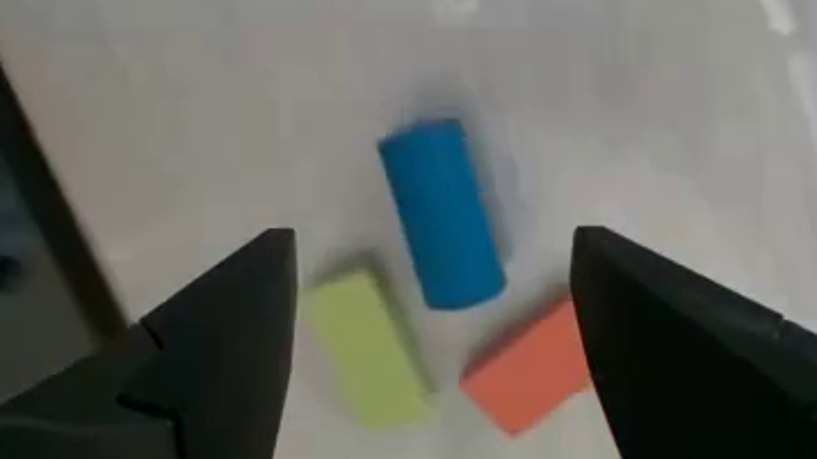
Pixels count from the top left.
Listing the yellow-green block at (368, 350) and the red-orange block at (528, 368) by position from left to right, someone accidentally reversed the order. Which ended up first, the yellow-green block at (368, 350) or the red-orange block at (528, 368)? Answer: the red-orange block
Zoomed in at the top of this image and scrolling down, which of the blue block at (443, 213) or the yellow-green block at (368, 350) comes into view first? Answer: the blue block
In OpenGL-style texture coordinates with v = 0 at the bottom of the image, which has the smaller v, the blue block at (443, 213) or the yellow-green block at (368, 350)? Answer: the yellow-green block
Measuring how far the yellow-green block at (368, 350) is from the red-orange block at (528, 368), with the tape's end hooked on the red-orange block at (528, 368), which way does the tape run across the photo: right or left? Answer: left
